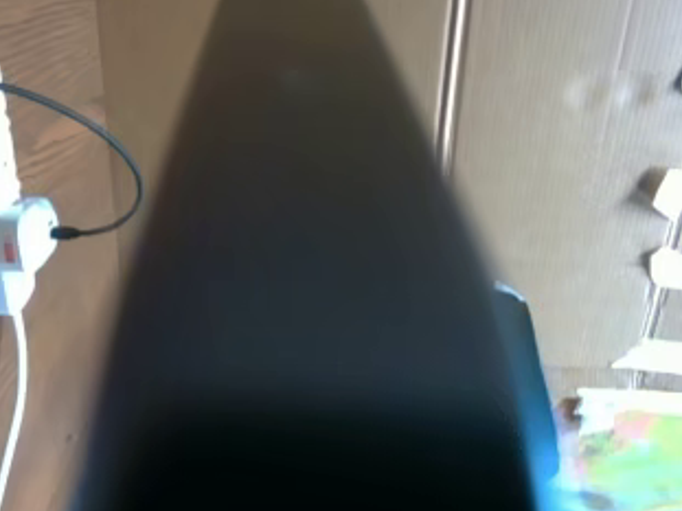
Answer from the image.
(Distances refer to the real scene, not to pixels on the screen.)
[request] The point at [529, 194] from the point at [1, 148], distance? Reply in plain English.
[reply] That's roughly 66.0 centimetres.
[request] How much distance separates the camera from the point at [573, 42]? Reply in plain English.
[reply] It's about 87.7 centimetres away.
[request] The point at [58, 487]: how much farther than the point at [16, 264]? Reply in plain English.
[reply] Roughly 22.1 centimetres.
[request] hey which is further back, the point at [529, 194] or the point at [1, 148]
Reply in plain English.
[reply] The point at [529, 194] is farther.
